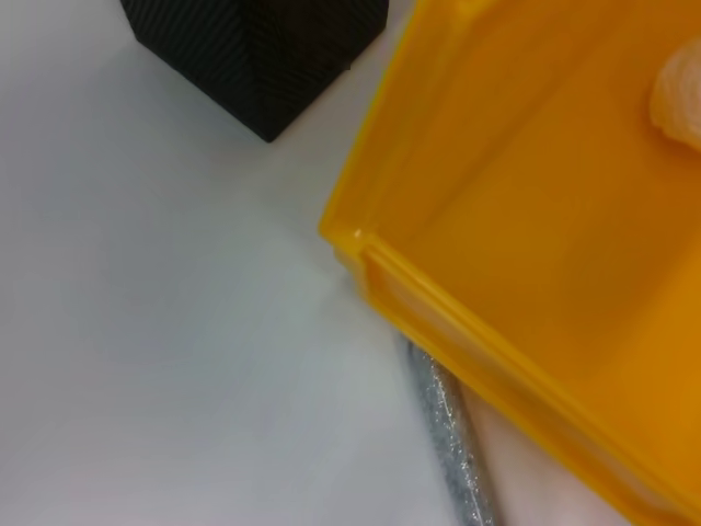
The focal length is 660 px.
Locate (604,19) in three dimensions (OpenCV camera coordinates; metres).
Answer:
(0.092, -0.092, 0.251)

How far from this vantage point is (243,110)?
0.24 meters

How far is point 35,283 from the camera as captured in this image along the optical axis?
0.23 metres

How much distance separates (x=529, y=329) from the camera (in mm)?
232

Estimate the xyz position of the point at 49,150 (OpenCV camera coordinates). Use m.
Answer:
(-0.115, -0.043, 0.250)

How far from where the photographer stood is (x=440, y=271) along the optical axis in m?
0.24

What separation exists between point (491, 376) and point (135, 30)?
18.6cm

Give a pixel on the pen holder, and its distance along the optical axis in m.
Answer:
[263, 55], 0.207 m

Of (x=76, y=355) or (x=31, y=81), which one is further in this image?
(x=31, y=81)

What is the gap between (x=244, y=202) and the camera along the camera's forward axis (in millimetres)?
245

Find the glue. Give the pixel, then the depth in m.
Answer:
(444, 426), 0.218 m

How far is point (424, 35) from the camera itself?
13.6 centimetres

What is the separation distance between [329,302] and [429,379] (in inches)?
1.73

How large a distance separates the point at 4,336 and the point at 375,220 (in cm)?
13.9

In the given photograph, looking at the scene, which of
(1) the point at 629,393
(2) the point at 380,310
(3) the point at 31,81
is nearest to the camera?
(2) the point at 380,310

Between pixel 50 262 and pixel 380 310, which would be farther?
pixel 50 262

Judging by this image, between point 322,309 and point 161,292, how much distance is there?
0.06 meters

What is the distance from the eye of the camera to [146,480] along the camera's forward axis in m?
0.21

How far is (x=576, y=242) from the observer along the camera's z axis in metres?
0.24
